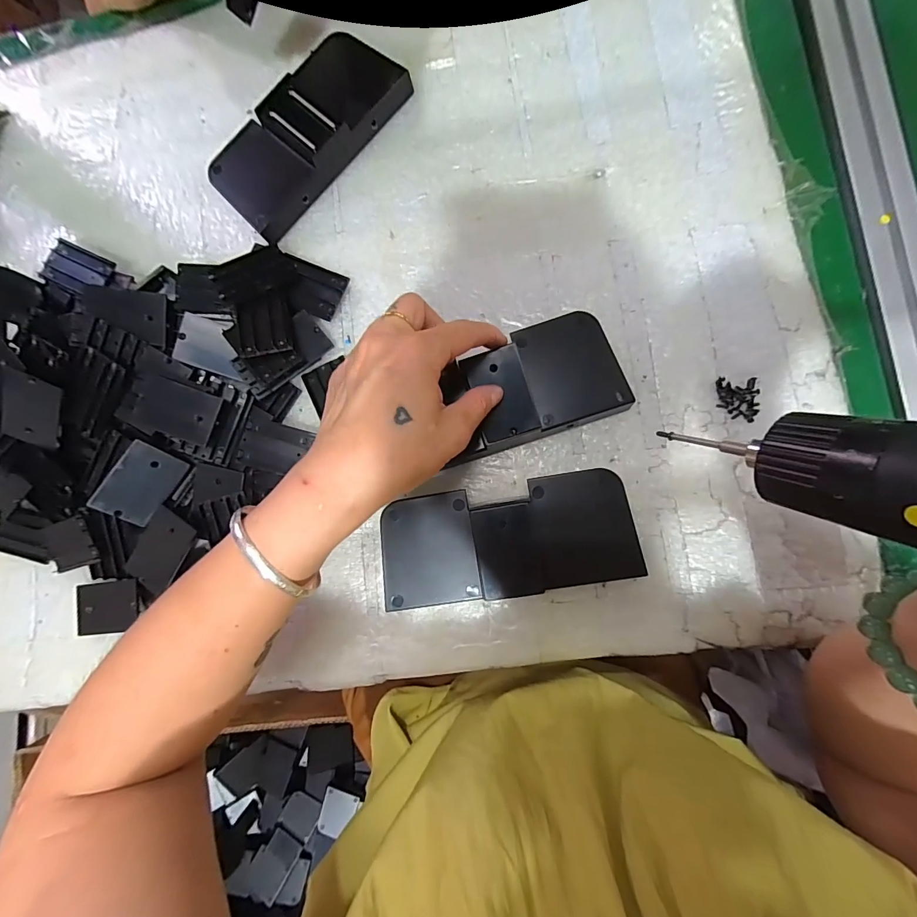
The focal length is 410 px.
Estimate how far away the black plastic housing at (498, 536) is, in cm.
27.1
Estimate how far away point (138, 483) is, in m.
0.285
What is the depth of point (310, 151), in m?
0.303
